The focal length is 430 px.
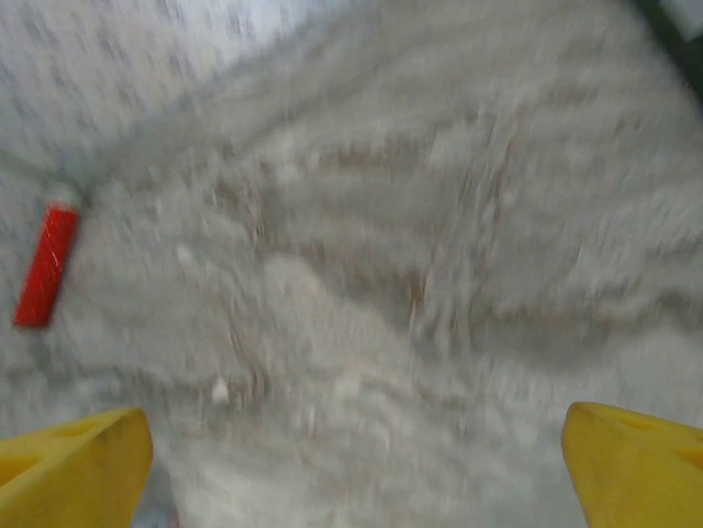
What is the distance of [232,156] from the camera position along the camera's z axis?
0.508m

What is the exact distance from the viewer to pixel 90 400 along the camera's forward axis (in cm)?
48.0

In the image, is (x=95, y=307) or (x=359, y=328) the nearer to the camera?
(x=359, y=328)

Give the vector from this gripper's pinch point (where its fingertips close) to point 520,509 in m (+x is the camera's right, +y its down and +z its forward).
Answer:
(0.090, 0.099, 0.139)

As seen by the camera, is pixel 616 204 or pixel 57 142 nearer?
pixel 616 204

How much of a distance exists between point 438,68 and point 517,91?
85mm

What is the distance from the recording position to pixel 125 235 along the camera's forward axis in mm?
574

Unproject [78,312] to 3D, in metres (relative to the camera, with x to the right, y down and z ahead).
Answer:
(-0.365, 0.064, 0.566)

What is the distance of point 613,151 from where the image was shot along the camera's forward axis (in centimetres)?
27.6

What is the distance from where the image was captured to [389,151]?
379 millimetres

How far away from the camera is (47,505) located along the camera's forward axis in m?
0.065

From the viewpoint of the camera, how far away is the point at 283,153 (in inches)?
18.03

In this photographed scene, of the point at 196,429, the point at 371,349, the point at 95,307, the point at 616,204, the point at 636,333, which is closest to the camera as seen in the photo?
the point at 636,333

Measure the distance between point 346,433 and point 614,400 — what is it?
17.0cm

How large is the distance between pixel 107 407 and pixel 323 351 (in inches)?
11.20

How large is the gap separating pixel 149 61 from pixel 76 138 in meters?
0.252

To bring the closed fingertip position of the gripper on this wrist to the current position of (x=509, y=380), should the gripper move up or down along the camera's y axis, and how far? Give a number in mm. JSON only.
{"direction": "down", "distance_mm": 35}

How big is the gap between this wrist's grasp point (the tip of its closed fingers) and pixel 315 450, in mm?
241

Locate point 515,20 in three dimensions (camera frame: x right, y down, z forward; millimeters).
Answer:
(137, -205, 358)

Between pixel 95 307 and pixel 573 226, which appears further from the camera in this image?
pixel 95 307

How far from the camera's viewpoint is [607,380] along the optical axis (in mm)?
232

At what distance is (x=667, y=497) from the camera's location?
2.55 inches

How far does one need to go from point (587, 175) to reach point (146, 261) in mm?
477

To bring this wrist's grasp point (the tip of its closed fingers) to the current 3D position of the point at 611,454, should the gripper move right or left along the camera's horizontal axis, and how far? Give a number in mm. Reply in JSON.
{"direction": "right", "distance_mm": 46}

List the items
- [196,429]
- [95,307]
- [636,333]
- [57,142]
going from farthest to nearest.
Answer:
1. [57,142]
2. [95,307]
3. [196,429]
4. [636,333]

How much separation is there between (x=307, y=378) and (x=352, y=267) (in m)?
0.095

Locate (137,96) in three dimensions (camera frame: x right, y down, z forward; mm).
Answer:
(-329, -257, 650)
